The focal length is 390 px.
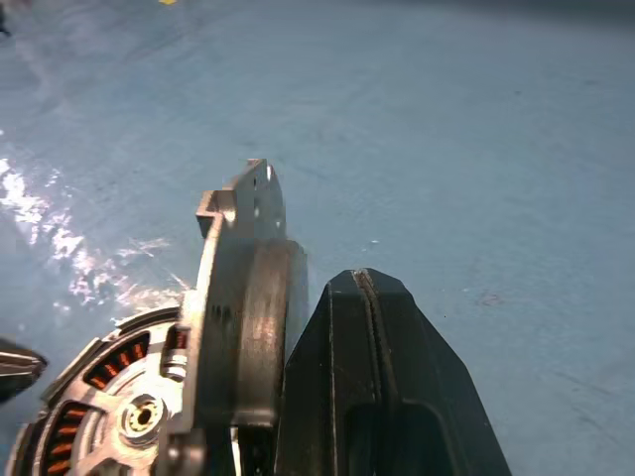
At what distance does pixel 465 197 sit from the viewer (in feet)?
0.822

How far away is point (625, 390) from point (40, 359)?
25.0 cm

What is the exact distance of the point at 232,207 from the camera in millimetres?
85

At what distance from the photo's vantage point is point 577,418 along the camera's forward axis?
155mm

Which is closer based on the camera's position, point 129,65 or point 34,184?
point 34,184

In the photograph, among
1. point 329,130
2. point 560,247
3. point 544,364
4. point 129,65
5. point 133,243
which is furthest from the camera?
point 129,65

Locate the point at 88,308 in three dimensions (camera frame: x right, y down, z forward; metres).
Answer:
(-0.128, 0.041, 0.224)

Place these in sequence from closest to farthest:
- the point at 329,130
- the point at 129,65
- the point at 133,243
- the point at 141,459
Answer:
the point at 141,459 → the point at 133,243 → the point at 329,130 → the point at 129,65

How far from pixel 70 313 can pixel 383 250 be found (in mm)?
184

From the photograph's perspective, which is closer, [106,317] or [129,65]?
[106,317]

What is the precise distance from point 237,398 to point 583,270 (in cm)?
20.6

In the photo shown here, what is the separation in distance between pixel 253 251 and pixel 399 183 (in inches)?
7.47

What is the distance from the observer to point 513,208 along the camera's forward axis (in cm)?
23.9

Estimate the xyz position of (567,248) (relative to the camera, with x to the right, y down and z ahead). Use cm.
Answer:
(14.2, 0.6, 21.5)

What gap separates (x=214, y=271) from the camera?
0.237 ft

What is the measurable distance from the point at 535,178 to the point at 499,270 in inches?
3.23

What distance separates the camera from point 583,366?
169 millimetres

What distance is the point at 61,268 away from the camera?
251mm

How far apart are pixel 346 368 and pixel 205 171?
0.262 metres

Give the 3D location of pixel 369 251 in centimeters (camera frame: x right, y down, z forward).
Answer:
(3.4, 0.8, 23.0)

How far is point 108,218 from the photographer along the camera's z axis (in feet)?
0.912

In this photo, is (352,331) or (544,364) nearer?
(352,331)

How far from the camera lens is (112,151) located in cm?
34.0
